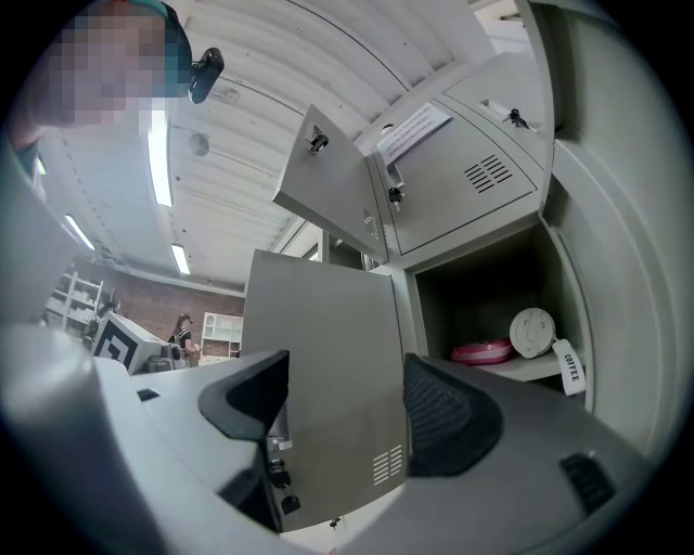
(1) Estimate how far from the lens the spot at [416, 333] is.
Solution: 10.3 inches.
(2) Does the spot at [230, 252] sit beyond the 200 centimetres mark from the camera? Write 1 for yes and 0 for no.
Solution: 1
